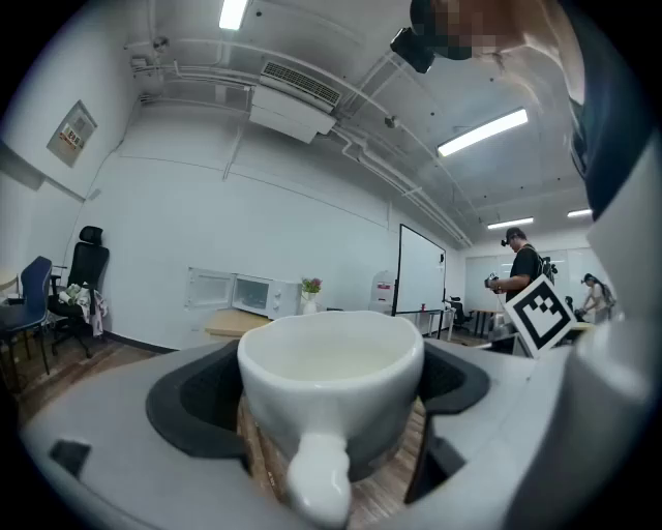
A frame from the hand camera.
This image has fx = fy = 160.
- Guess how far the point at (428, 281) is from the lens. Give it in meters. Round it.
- 1.82 meters
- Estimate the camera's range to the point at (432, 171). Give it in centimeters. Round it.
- 296 centimeters
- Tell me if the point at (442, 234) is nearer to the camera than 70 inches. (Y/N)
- N
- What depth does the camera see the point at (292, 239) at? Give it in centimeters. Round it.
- 194 centimeters
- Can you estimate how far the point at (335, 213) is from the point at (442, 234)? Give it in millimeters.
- 3907 millimeters
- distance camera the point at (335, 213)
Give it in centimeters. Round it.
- 229 centimeters
